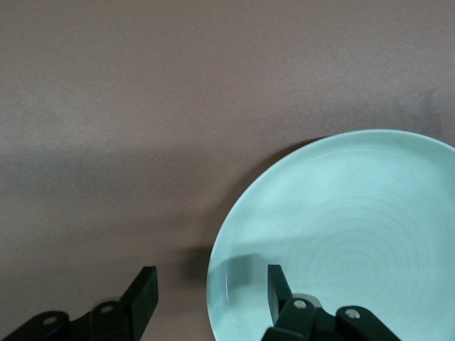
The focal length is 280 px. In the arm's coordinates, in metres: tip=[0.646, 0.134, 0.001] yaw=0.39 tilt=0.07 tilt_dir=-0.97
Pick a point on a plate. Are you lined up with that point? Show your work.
Plate: pixel (352, 212)
Going straight down, the gripper lands at: (212, 277)
Gap right in the picture ≈ 0.086 m
Gap up in the picture ≈ 0.036 m
Picture right, in the arm's axes = (cos(yaw), sin(yaw)) = (cos(0.39), sin(0.39)) = (0.925, 0.380)
Picture up, in the arm's axes = (-sin(yaw), cos(yaw)) = (-0.380, 0.925)
Move = gap right × picture right + gap up × picture up = 0.086 × (0.925, 0.380) + 0.036 × (-0.380, 0.925) = (0.066, 0.066) m
New position = tip + move = (0.646, 0.134) + (0.066, 0.066) = (0.712, 0.200) m
Distance to move = √(0.066² + 0.066²) = 0.093 m
Lined up (within 0.02 m)? 0.093 ≥ 0.02, so no
